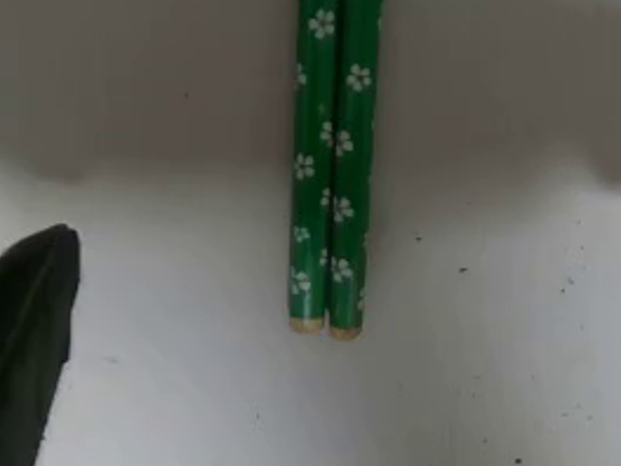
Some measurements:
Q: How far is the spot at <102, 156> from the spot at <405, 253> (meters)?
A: In the real scene, the spot at <102, 156> and the spot at <405, 253> are separated by 0.062 meters, point to point.
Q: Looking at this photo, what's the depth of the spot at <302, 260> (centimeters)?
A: The camera is separated from the spot at <302, 260> by 14.9 centimeters.
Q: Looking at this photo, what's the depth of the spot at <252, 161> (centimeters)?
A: The camera is separated from the spot at <252, 161> by 15.0 centimeters.
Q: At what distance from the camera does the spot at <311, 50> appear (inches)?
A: In this image, the depth of the spot at <311, 50> is roughly 5.4 inches.
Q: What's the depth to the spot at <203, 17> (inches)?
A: The spot at <203, 17> is at a depth of 5.6 inches.
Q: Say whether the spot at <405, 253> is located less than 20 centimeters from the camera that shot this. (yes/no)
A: yes
